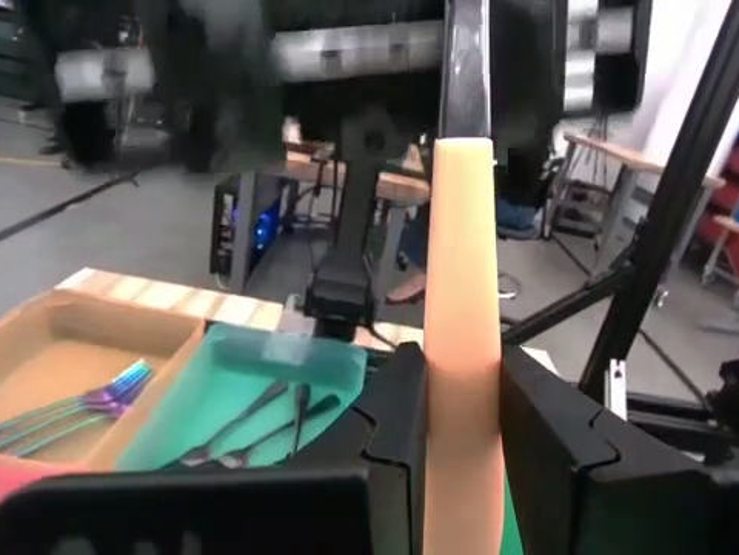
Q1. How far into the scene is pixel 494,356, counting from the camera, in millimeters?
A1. 96mm

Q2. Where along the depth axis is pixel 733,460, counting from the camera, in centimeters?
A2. 64.2cm

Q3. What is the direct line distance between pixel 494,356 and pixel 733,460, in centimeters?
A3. 76.7cm

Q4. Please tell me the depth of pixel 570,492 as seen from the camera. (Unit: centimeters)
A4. 6.5cm

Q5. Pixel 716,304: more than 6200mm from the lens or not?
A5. Nope

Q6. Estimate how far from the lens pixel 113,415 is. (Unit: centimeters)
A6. 52.9cm

